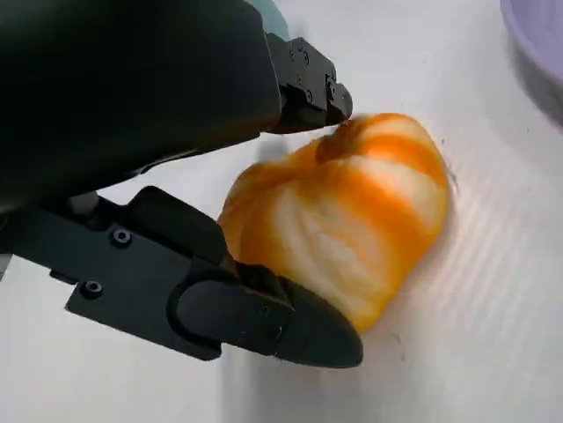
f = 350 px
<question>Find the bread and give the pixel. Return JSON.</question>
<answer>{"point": [348, 217]}</answer>
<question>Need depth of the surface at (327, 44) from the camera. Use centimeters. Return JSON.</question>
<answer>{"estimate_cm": 25.9}</answer>
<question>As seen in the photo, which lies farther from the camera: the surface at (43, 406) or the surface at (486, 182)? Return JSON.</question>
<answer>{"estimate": "surface at (43, 406)"}</answer>
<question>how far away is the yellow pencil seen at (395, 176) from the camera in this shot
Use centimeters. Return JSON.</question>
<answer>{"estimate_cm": null}</answer>
